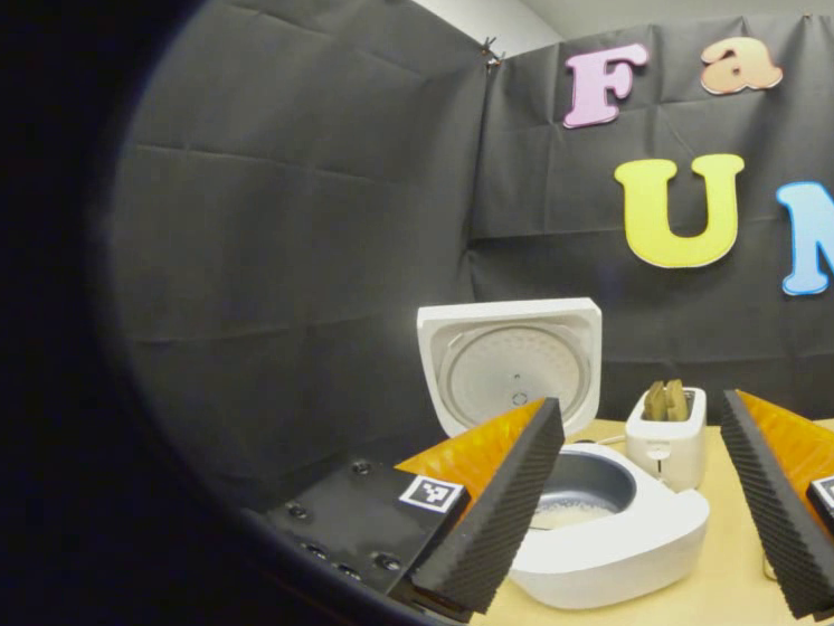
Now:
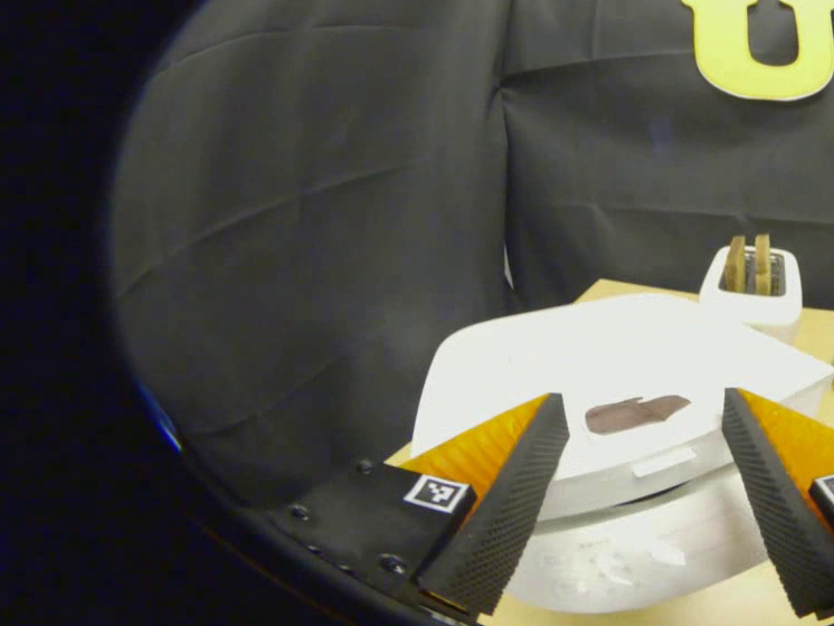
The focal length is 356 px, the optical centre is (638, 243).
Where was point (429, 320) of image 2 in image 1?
[412, 438]
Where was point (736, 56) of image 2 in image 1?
[658, 231]
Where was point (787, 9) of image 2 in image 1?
[700, 179]
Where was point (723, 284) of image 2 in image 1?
[644, 416]
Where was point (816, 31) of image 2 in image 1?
[723, 198]
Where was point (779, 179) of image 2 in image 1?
[697, 329]
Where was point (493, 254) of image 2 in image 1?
hidden
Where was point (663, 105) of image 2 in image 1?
[600, 273]
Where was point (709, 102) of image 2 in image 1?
[636, 270]
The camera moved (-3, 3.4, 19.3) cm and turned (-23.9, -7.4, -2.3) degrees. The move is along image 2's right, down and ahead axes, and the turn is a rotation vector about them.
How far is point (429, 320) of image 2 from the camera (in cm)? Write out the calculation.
Match in image 1: (412, 438)
Lens distortion: too large to triangulate
Depth ≈ 76.0 cm
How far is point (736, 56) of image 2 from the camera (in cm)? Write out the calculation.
Match in image 1: (658, 231)
Lens distortion: too large to triangulate
Depth ≈ 61.7 cm
